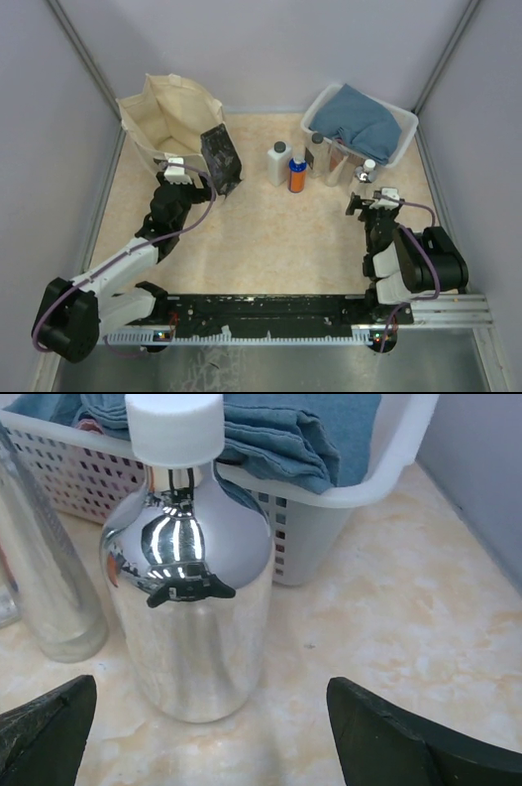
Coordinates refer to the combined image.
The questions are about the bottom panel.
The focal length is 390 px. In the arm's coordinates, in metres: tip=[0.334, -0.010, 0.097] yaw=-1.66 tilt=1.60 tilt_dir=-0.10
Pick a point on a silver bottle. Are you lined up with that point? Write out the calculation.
Silver bottle: at (190, 603)
Spot straight below the gripper: (215, 773)
Error right in the picture ≈ -0.007 m
Error up in the picture ≈ 0.023 m
Picture right, in the arm's axes = (cos(yaw), sin(yaw)) = (cos(-1.66), sin(-1.66)) = (-0.089, -0.996)
Picture up, in the arm's axes = (-sin(yaw), cos(yaw)) = (0.996, -0.089)
Move = error right × picture right + error up × picture up = -0.007 × (-0.089, -0.996) + 0.023 × (0.996, -0.089) = (0.024, 0.005) m
Goal = tip + move = (0.334, -0.010) + (0.024, 0.005) = (0.358, -0.005) m
Distance to move = √(0.024² + 0.005²) = 0.025 m
Lined up (within 0.02 m)? 0.025 ≥ 0.02, so no
